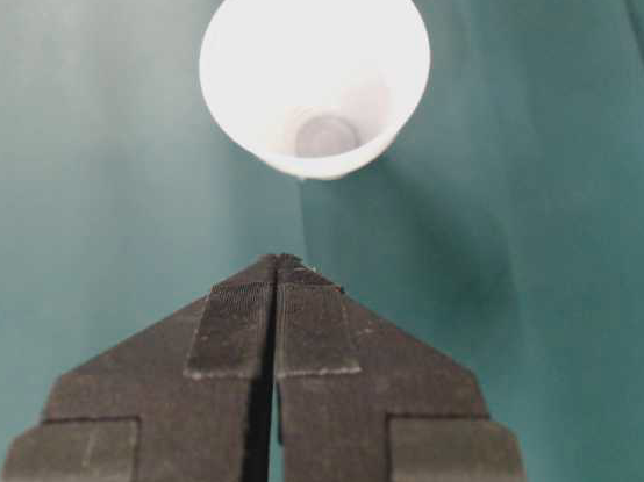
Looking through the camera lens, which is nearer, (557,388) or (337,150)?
(557,388)

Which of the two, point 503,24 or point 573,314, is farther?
point 503,24

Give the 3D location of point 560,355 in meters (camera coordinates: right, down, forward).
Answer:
(0.093, 0.045, 0.297)

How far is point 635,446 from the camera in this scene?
285mm

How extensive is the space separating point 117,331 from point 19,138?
0.350 ft

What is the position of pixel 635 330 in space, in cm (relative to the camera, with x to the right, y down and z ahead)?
(12.2, 3.5, 29.7)

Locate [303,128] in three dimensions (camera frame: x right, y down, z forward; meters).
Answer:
(-0.008, -0.050, 0.335)

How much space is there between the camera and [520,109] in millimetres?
327

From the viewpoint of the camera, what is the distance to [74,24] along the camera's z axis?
0.364 m

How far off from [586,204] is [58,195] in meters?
0.229

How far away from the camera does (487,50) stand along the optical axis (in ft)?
1.104

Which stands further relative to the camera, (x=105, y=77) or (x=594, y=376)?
(x=105, y=77)

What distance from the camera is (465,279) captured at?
0.309m

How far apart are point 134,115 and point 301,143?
80 millimetres

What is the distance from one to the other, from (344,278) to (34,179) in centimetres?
15.1

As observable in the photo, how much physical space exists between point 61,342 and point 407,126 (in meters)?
0.177

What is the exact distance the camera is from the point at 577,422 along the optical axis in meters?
0.290

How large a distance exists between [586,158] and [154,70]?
0.196 m

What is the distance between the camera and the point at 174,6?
360mm

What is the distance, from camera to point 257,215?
1.073ft

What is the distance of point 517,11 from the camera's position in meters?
0.340
